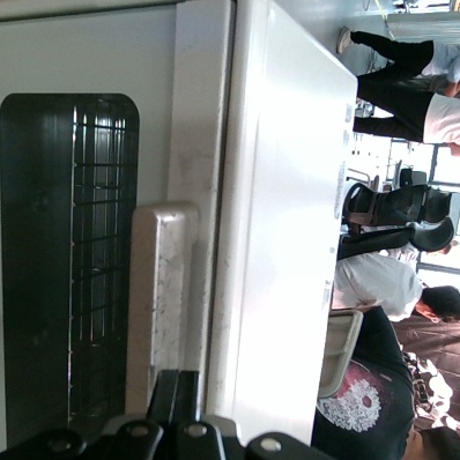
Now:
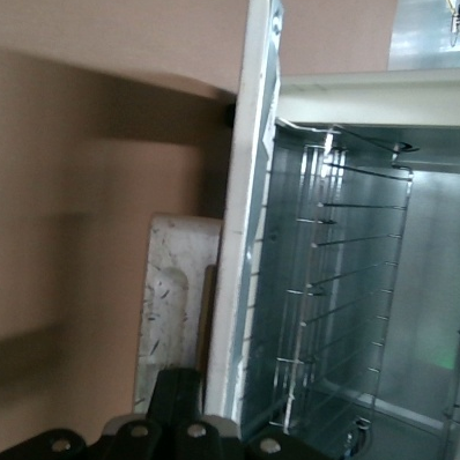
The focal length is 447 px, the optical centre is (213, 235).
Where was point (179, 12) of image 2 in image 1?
out of view
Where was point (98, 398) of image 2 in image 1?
out of view
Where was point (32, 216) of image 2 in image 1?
out of view
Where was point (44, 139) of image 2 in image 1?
out of view
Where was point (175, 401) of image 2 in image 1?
on the gripper
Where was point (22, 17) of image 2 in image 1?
out of view
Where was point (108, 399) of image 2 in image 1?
out of view
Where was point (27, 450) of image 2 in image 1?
on the gripper
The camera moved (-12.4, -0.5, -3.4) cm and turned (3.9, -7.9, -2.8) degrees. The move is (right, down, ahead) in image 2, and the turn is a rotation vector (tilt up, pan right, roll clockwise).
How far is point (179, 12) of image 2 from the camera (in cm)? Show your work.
In image 1: out of view, so can't triangulate
Depth ≈ 26.8 cm
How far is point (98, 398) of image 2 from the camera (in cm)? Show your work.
In image 1: out of view, so can't triangulate
Depth ≈ 26.4 cm
